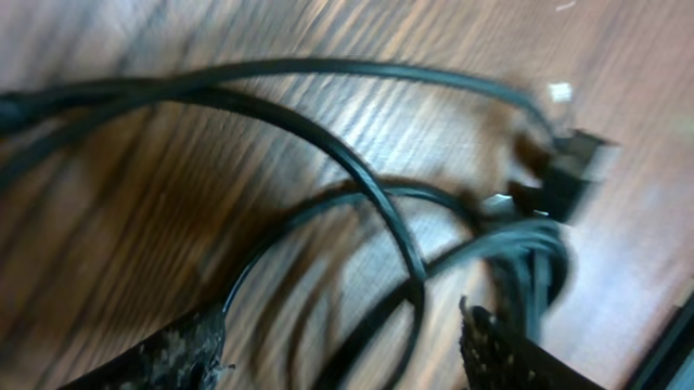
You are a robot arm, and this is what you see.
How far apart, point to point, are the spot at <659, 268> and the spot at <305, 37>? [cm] 24.6 cm
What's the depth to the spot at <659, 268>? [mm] 208 mm
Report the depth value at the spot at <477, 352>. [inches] 3.4 in
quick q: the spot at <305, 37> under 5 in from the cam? Yes
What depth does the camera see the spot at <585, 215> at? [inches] 6.3 in
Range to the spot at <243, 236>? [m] 0.099 m
